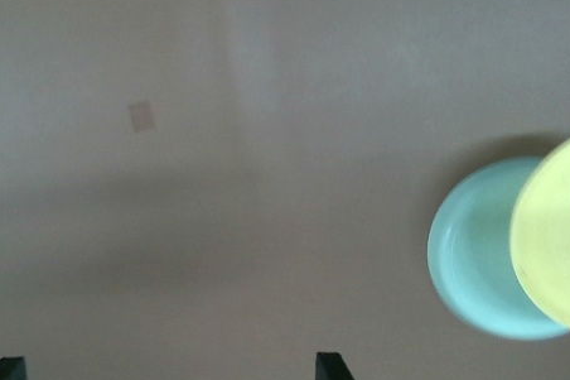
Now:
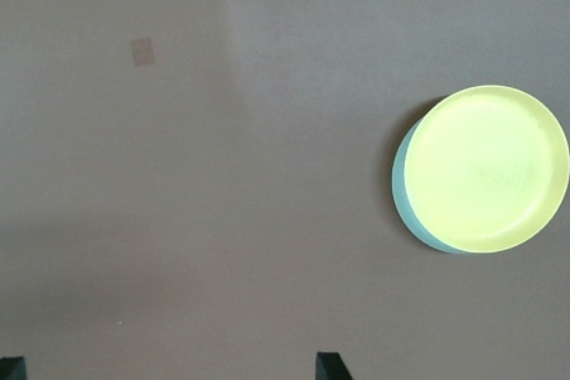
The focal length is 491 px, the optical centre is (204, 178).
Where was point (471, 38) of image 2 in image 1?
[525, 85]
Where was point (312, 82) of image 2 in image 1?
[330, 144]
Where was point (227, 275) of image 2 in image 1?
[241, 353]
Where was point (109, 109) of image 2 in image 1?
[109, 178]
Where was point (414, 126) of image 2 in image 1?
[453, 193]
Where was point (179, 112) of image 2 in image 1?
[183, 181]
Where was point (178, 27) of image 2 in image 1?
[178, 88]
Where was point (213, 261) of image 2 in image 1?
[225, 338]
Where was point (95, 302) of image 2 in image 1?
[104, 375]
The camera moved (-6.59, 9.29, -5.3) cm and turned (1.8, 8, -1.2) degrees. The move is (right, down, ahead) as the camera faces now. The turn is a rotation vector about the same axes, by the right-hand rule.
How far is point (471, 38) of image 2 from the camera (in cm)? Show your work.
Match in image 1: (525, 85)
Lens distortion: small
Without the rotation = (525, 85) rotated by (-1.8, -8, 1.2) degrees = (435, 113)
Shift in y = 113 - 38 = 75 px
Pixels from centre = 113 - 178 = -65 px
Depth = (focal length * move down - pixels from centre * move ahead) / shift = (491 * 9.29 - (-65) * (-5.3)) / 75 = (4561.39 - 344.5) / 75 = 4216.89 / 75 = 56.2 cm
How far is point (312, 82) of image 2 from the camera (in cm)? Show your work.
Match in image 1: (330, 144)
Lens distortion: small
Without the rotation = (330, 144) rotated by (-1.8, -8, 1.2) degrees = (259, 162)
Shift in y = 162 - 82 = 80 px
Pixels from centre = 162 - 178 = -16 px
Depth = (focal length * move down - pixels from centre * move ahead) / shift = (491 * 9.29 - (-16) * (-5.3)) / 80 = (4561.39 - 84.8) / 80 = 4476.59 / 80 = 56.0 cm
